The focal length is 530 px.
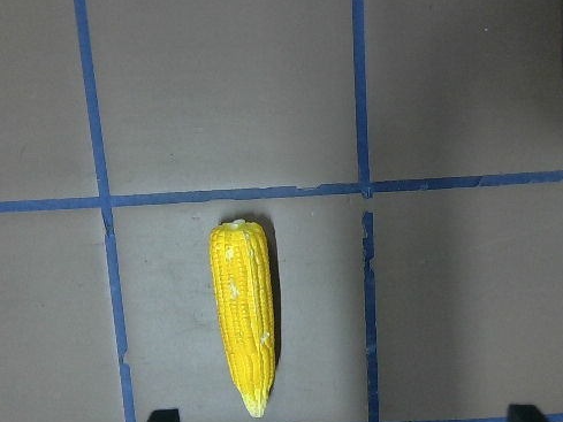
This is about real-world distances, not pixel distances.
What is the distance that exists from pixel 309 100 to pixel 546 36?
0.695 feet

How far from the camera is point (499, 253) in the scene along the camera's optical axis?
1.599ft

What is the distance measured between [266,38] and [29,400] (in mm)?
418

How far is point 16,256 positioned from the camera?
1.668ft

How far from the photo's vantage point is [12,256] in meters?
0.509

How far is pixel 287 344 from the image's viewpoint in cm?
51.1

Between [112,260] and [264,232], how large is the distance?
14.9 cm

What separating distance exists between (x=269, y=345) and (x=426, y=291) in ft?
0.509

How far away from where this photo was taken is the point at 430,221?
0.486 meters

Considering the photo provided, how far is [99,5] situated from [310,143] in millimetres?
217

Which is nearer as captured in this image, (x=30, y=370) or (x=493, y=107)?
(x=493, y=107)

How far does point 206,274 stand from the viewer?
504 millimetres

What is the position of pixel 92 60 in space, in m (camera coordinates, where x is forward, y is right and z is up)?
(0.477, -0.166, 0.132)

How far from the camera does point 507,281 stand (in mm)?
491

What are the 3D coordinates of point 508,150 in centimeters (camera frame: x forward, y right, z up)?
(47.3, 20.3, 5.5)

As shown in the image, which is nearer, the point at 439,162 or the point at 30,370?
the point at 439,162

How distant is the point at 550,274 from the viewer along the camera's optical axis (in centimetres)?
48.8

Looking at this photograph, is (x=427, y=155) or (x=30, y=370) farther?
(x=30, y=370)

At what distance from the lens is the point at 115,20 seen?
18.53 inches

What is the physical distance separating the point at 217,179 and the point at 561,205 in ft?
1.034

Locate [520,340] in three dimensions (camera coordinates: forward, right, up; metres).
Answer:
(0.500, 0.229, -0.125)
